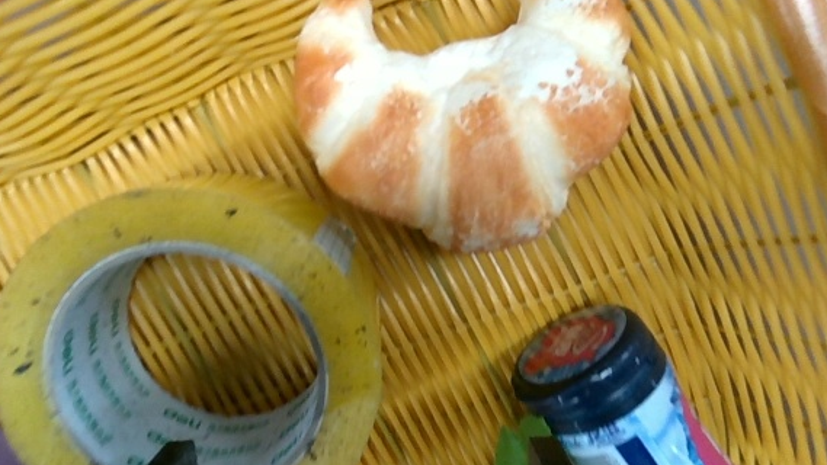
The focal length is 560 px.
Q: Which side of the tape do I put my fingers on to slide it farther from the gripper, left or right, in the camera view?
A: right
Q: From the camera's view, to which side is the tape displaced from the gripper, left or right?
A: left
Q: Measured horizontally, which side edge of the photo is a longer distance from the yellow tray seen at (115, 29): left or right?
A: right
